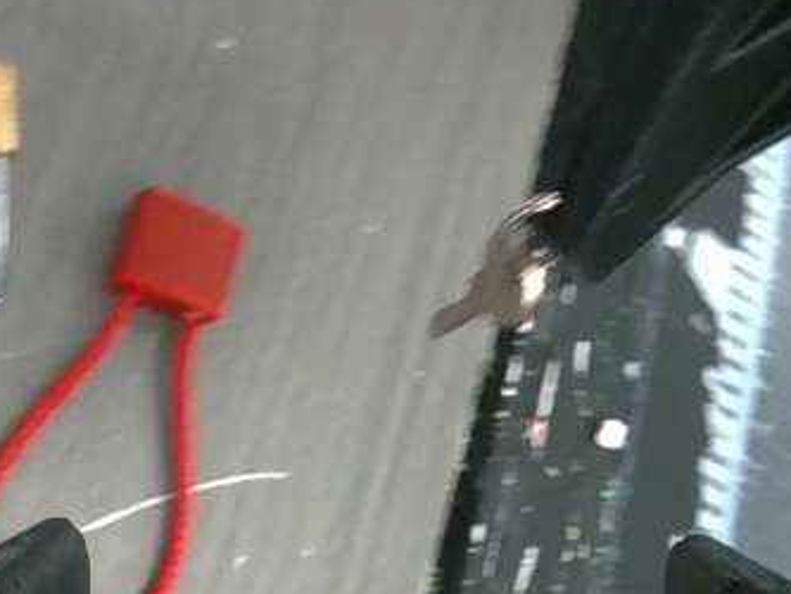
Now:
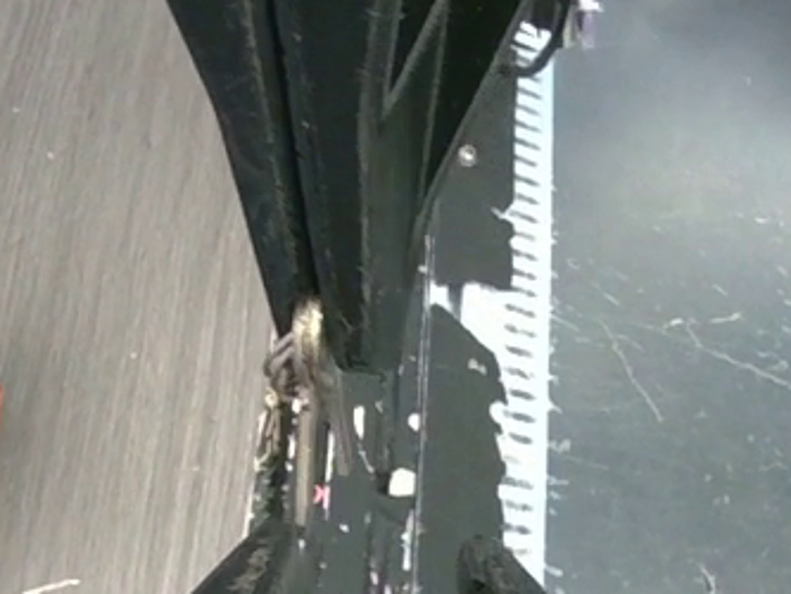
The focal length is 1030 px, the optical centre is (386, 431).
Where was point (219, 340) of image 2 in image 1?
[461, 232]
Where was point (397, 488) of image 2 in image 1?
[607, 439]
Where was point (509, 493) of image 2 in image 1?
[709, 468]
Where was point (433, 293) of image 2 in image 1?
[670, 233]
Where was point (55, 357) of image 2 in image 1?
[293, 211]
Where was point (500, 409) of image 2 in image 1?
[712, 376]
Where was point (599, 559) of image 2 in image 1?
[779, 556]
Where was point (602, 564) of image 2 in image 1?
[780, 562]
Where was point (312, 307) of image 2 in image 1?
moved
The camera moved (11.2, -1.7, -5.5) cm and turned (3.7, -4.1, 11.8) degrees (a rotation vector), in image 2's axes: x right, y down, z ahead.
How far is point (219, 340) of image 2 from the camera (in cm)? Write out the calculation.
Match in image 1: (461, 232)
Lens distortion: small
Without the rotation = (461, 232) rotated by (-3.7, 4.1, -11.8) degrees = (498, 280)
Parallax in x = 498 − 219 = 279 px
Pixels from centre = 498 − 386 = 112 px
Depth = (focal length × move right − pixels from centre × move ahead) ÷ parallax = (1030 × 11.2 − 112 × (-5.5)) ÷ 279 = (11536 − (-616)) ÷ 279 = 12152 ÷ 279 = 43.6 cm
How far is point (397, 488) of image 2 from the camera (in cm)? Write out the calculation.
Match in image 1: (607, 439)
Lens distortion: small
Without the rotation = (607, 439) rotated by (-3.7, 4.1, -11.8) degrees = (689, 452)
Parallax in x = 689 − 397 = 292 px
Pixels from centre = 689 − 386 = 303 px
Depth = (focal length × move right − pixels from centre × move ahead) ÷ parallax = (1030 × 11.2 − 303 × (-5.5)) ÷ 292 = (11536 − (-1666.5)) ÷ 292 = 13202.5 ÷ 292 = 45.2 cm
